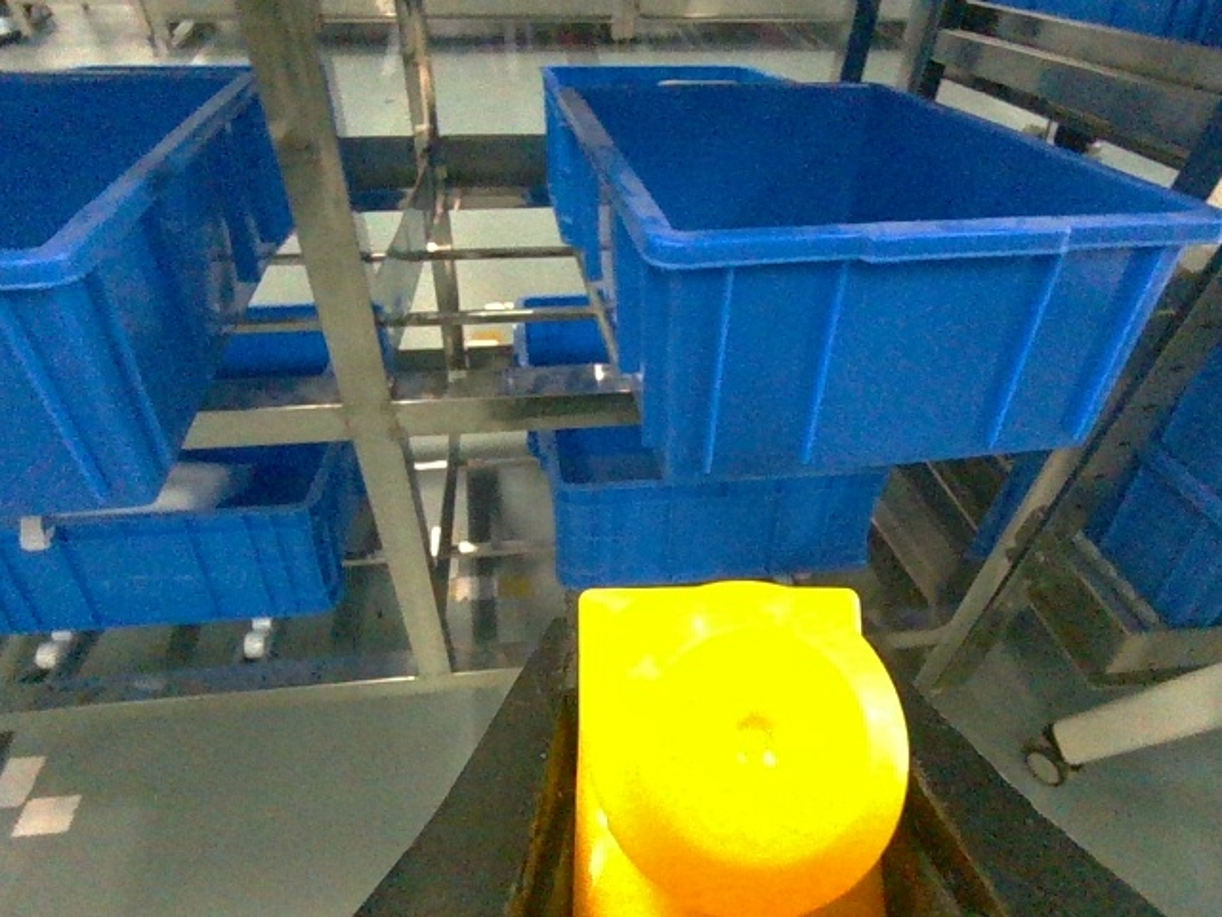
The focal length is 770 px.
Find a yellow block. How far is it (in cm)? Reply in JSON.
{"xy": [736, 755], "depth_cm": 6.4}
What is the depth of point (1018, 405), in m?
0.517
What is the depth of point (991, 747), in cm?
116.0
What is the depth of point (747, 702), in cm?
6.5
